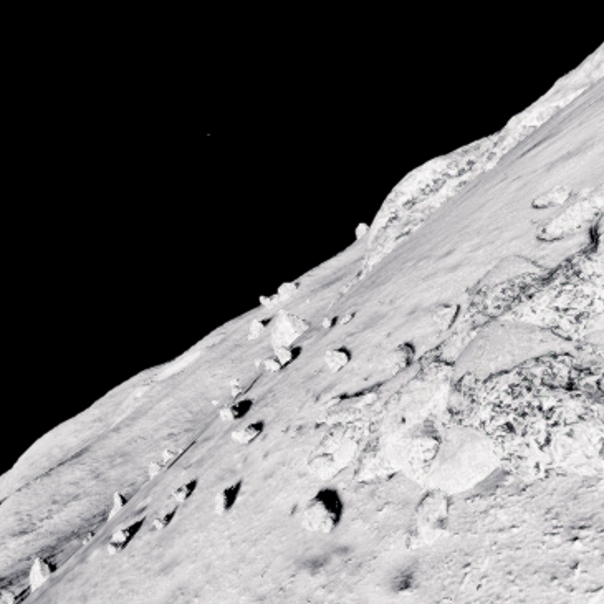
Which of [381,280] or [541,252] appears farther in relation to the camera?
[381,280]

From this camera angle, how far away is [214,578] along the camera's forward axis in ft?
26.8

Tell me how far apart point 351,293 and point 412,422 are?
30.7 feet

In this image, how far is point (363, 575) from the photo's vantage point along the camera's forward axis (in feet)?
20.3

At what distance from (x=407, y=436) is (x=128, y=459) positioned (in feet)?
217

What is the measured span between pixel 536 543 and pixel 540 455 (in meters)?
0.77

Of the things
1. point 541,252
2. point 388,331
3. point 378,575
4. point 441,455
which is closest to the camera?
point 378,575

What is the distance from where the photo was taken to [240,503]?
9.50 m

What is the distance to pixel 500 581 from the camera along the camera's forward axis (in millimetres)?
5105

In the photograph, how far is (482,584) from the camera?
5.19m

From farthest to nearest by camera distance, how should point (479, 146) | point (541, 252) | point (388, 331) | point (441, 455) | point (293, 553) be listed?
point (479, 146) > point (388, 331) > point (541, 252) > point (293, 553) > point (441, 455)

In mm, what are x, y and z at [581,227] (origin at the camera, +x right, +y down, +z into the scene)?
(4379, -1244, 8832)

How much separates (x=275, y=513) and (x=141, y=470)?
179 ft

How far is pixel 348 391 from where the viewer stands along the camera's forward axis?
1013 centimetres

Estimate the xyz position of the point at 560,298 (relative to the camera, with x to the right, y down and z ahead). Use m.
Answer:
(3.20, -0.10, 7.09)

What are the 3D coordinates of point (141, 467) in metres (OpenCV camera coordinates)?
(-18.05, 17.97, 59.46)

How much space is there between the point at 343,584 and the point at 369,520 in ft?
2.68

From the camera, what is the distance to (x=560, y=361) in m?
6.31

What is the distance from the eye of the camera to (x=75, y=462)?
7929 centimetres

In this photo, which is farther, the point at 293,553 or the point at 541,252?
the point at 541,252

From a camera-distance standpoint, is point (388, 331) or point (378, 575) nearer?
point (378, 575)

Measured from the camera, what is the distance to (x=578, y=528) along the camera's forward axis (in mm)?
5039

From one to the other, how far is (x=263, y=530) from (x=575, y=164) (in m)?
9.28
